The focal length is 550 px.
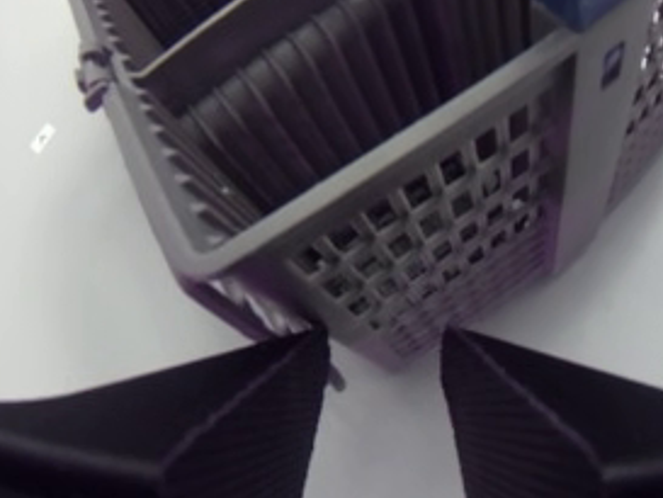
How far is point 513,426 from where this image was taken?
6.7cm

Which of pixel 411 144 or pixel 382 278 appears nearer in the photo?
pixel 411 144

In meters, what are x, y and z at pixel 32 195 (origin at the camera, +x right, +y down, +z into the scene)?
(-0.171, -0.027, 0.280)

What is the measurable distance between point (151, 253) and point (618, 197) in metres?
0.189

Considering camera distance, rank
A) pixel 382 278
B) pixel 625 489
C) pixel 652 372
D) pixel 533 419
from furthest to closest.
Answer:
pixel 652 372 → pixel 382 278 → pixel 533 419 → pixel 625 489

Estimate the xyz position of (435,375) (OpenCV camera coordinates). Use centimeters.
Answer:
(3.4, 4.2, 17.5)

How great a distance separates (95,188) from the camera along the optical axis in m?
0.262

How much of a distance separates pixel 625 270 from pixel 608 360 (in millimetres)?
31

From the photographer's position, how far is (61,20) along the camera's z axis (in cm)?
34.7

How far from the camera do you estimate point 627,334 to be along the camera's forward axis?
0.519ft

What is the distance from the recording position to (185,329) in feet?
0.701

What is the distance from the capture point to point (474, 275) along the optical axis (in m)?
0.140

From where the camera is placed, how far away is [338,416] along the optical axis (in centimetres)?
18.1

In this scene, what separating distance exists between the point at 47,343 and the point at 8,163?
13.4cm

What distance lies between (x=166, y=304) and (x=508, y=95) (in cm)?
17.4

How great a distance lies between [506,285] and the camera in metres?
0.166

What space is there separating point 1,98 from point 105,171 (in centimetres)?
15.8

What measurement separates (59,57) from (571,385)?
0.369 m

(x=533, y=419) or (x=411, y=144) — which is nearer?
(x=533, y=419)

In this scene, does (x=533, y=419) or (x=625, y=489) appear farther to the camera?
(x=533, y=419)

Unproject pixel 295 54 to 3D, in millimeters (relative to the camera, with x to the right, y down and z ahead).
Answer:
(-11, -56, 152)

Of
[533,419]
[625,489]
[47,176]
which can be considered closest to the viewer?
[625,489]

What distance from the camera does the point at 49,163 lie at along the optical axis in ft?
0.932
